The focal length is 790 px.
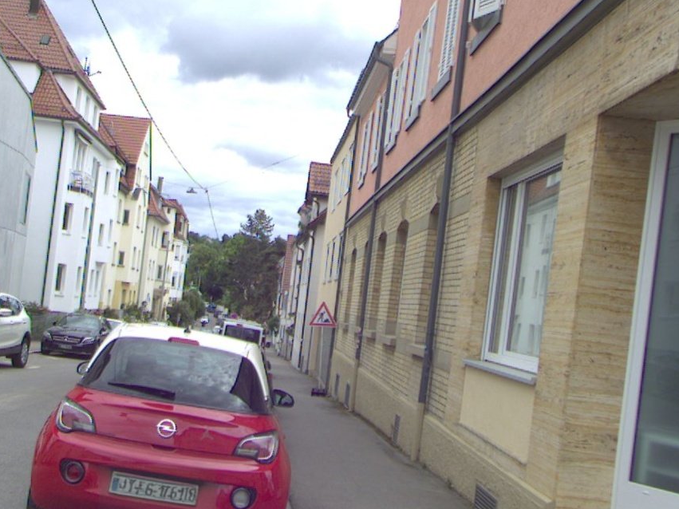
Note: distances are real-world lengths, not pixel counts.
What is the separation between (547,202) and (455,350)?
222 cm

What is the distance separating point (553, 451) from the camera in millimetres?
6189

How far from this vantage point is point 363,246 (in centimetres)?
2006

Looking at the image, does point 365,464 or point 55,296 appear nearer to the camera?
point 365,464

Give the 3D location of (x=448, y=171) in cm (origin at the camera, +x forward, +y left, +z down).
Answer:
(1056, -138, -103)

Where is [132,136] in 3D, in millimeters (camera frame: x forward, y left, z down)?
(62897, 16838, -9176)

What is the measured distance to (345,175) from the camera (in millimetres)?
27830

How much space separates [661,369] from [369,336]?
34.1 feet

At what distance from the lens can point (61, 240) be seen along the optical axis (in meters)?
40.1

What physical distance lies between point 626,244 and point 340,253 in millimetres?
20467

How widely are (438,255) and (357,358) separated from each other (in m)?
7.22

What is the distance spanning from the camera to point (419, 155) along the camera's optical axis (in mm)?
13494

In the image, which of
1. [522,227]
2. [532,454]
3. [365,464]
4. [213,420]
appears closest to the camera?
[213,420]

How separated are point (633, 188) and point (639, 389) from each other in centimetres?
142

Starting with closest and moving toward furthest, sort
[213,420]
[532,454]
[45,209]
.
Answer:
[213,420], [532,454], [45,209]

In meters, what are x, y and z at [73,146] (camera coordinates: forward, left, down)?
(40.62, 14.09, -5.51)

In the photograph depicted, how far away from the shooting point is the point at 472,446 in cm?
828

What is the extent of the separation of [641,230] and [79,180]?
132 feet

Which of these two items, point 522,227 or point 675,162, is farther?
point 522,227

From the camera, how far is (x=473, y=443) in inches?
327

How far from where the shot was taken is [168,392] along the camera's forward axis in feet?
16.2

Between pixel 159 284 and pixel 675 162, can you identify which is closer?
pixel 675 162

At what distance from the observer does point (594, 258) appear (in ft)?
20.0
